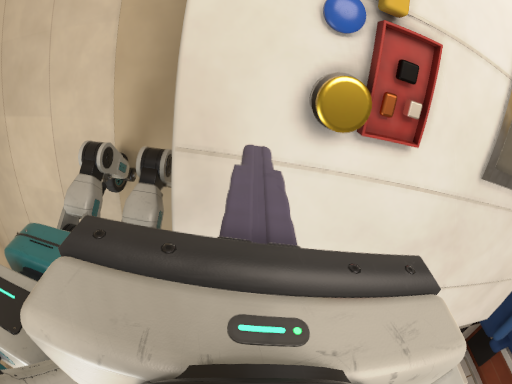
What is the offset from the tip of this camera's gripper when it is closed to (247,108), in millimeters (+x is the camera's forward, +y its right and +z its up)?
(224, -15, 120)

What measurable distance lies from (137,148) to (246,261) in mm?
1314

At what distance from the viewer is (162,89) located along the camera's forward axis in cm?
106.8

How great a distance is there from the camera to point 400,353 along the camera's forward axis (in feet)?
0.15

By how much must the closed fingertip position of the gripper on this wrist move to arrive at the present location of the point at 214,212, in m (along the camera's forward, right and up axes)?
(0.329, -0.088, -0.070)

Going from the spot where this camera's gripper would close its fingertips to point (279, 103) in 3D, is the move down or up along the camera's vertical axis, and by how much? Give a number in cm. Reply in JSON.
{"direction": "up", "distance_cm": 12.8}

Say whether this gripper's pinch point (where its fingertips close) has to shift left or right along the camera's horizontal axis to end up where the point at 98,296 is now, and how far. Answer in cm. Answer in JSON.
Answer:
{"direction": "left", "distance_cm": 3.8}

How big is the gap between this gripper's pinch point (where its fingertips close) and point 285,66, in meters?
0.27

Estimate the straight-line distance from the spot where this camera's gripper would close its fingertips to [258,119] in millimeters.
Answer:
255

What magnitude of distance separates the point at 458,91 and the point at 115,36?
1354 mm

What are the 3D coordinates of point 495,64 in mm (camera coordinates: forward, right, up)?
(344, 550, 293)

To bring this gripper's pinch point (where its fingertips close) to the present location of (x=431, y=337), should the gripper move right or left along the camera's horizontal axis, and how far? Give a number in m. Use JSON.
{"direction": "right", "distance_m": 0.049}

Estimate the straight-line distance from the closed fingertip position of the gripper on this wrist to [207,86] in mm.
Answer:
270

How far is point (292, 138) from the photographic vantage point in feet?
1.50

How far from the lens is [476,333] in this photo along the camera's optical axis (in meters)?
2.42

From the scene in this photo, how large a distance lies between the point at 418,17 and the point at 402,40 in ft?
0.22

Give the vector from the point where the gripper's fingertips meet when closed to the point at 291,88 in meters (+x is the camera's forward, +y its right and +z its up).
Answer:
(0.206, 0.062, 0.152)

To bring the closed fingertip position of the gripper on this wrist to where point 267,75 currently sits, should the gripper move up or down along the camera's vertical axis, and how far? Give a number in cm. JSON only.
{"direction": "up", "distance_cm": 17.1}

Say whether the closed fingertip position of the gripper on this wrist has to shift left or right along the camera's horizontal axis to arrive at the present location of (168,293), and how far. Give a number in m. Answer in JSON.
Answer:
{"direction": "left", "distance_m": 0.021}

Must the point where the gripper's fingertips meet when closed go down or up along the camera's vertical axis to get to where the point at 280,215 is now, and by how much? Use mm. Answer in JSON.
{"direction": "down", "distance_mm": 38}
